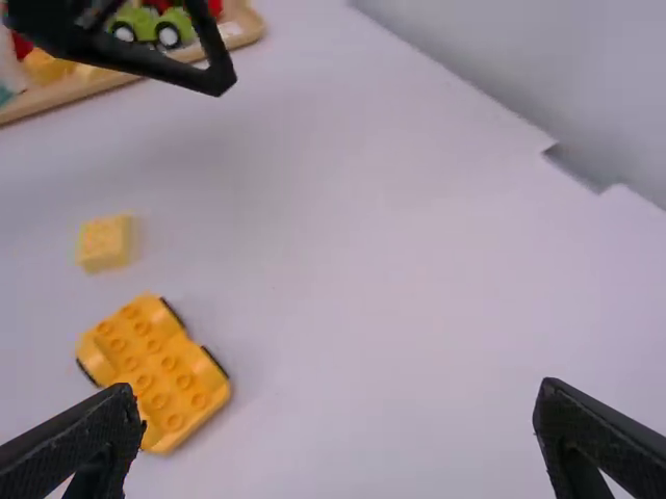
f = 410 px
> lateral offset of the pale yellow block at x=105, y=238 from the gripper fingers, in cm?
17.0 cm left.
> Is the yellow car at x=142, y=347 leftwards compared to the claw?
Yes.
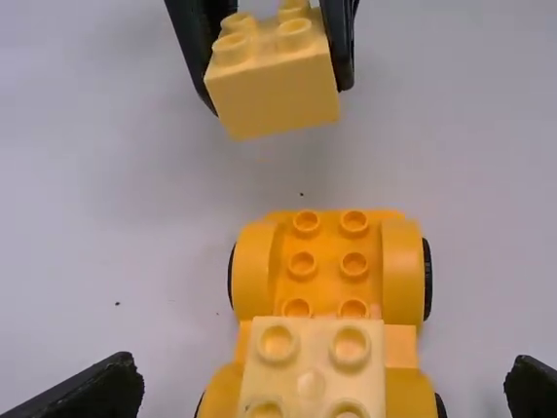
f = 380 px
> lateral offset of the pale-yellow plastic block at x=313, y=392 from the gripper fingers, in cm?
0.2 cm left.
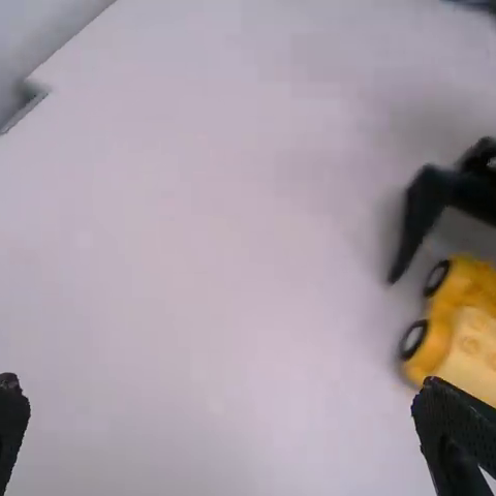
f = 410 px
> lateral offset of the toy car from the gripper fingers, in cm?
15.2 cm right.
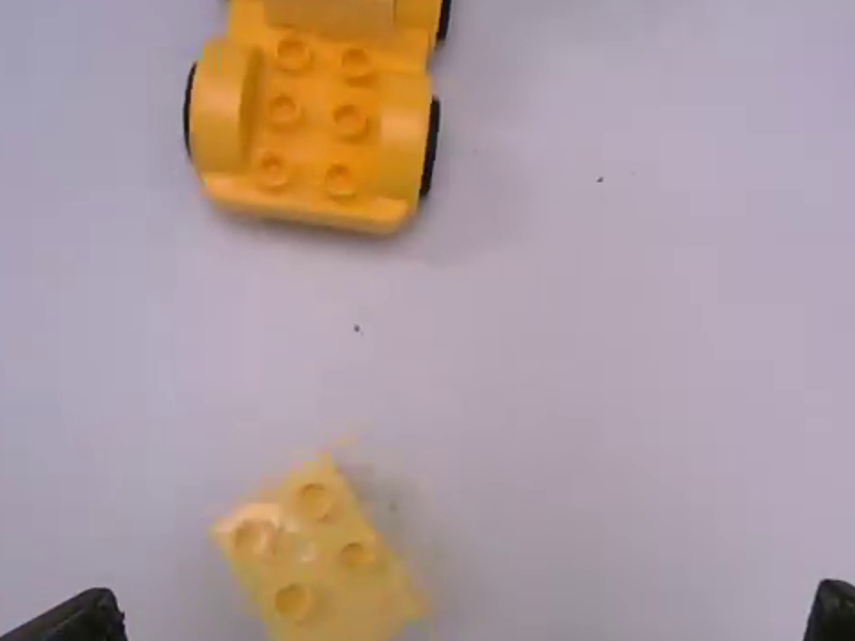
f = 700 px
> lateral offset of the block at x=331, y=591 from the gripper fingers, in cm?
3.1 cm left.
